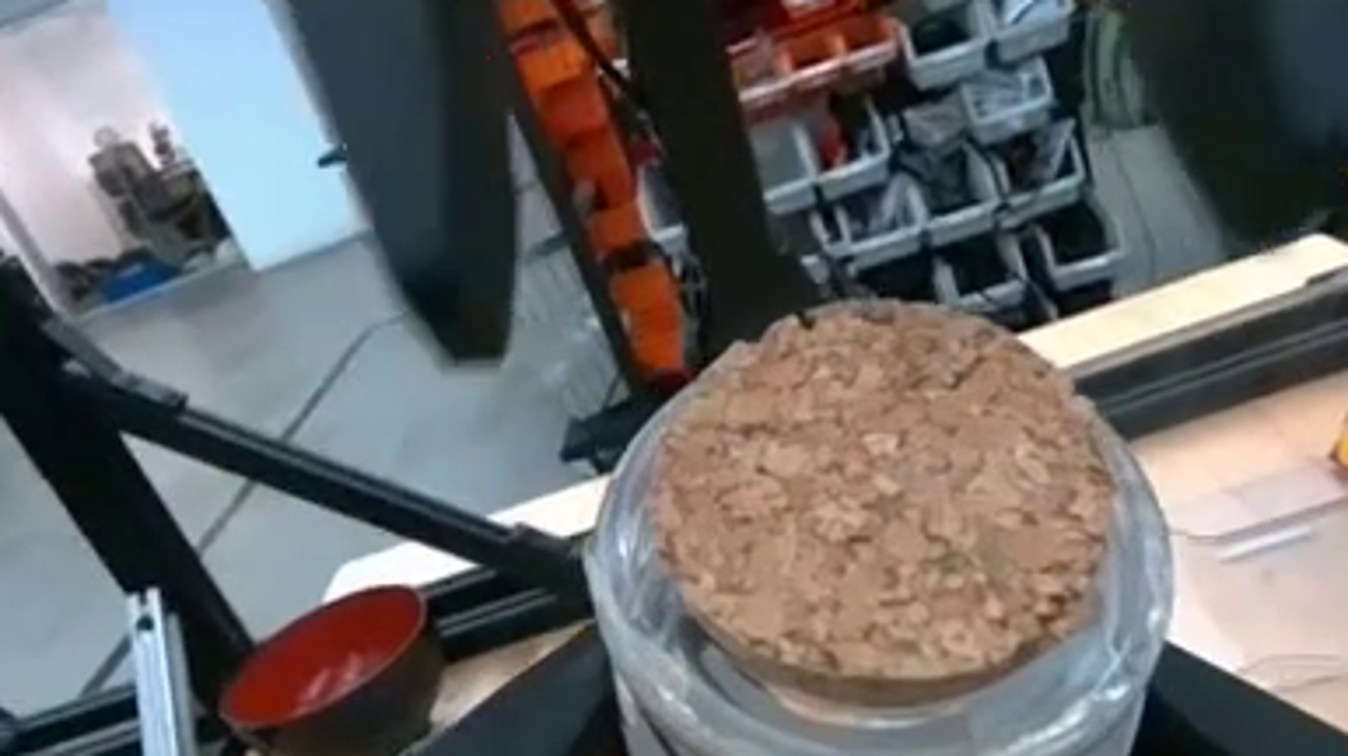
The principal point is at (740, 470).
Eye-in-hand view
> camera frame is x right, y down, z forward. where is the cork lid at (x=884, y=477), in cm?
(0.9, 0.0, 7.4)
